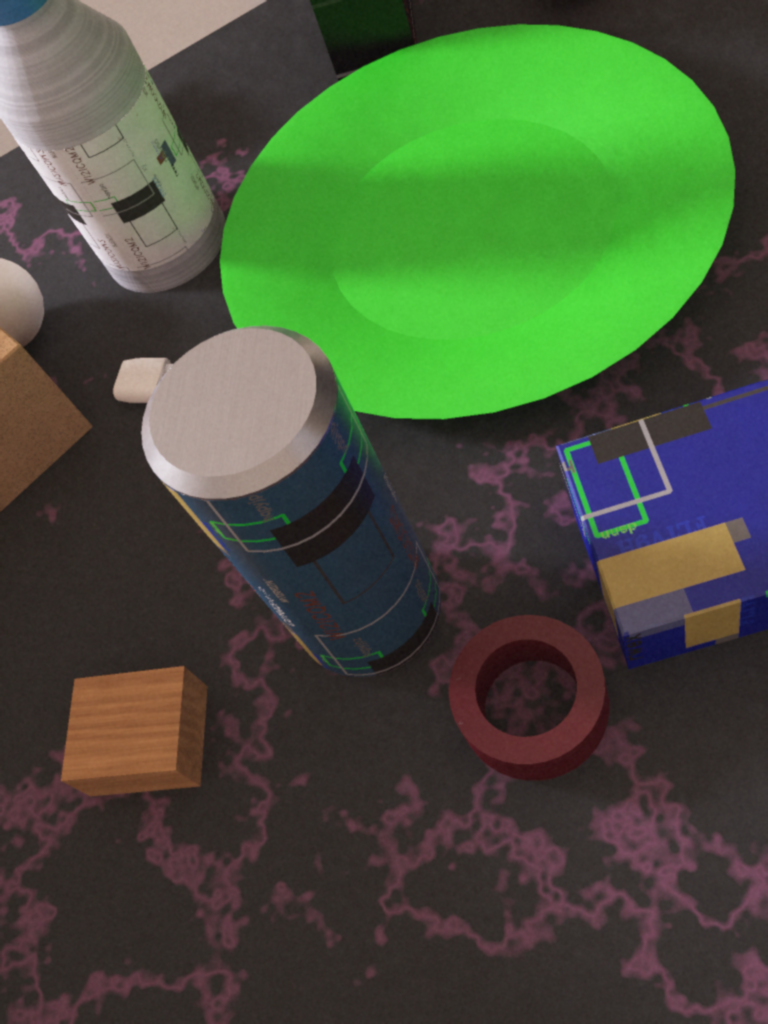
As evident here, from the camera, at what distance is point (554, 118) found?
0.471 meters

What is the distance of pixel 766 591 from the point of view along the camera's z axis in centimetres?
31.9

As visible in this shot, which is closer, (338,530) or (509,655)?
(338,530)

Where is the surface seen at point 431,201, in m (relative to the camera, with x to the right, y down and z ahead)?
(0.021, -0.136, 0.468)

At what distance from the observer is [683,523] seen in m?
0.337

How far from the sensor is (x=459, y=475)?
1.318 ft

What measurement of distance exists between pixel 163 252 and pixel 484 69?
0.168m

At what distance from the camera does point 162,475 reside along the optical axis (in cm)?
26.9

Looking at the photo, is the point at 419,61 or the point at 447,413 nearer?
the point at 447,413

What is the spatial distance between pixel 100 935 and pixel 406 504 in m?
0.181

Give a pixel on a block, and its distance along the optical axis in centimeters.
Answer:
(136, 732), 36.1 centimeters

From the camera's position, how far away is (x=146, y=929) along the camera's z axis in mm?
349

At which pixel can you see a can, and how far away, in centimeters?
[294, 496], 26.8 centimeters

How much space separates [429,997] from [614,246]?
28.5 cm

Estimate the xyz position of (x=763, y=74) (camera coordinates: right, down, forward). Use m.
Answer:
(0.163, -0.188, 0.460)

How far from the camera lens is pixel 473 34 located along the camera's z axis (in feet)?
1.624

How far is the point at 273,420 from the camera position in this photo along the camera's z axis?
264mm

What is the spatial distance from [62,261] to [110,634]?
207mm

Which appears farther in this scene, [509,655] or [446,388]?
[446,388]
